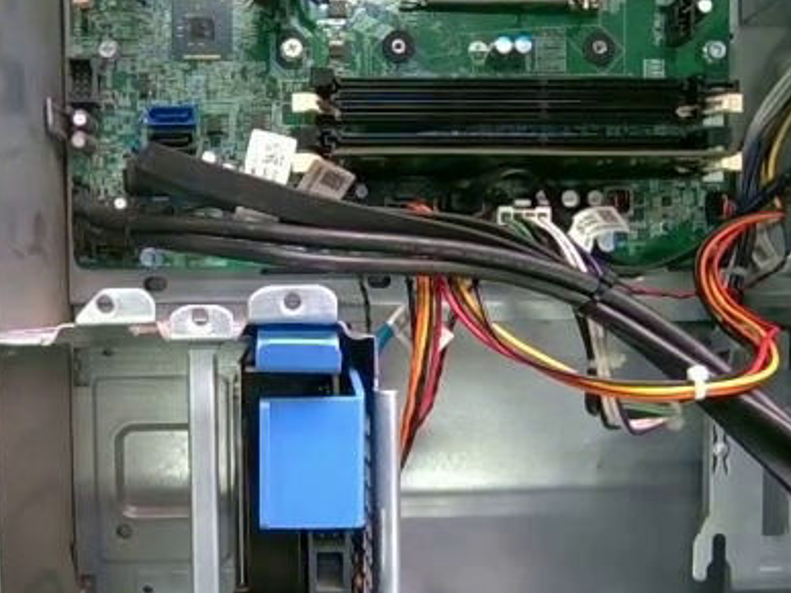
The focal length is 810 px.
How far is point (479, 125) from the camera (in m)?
0.29
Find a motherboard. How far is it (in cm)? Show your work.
Pixel: (436, 21)
Endpoints: (68, 54), (728, 54)
Size in pixels = 728 - 68 = 660 px
Physical size ~ 24.2 cm
Distance = focal length * physical size / size in pixels = 810 * 24.2 / 660 = 29.7 cm
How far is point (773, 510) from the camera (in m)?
0.26
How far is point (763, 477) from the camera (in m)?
0.26
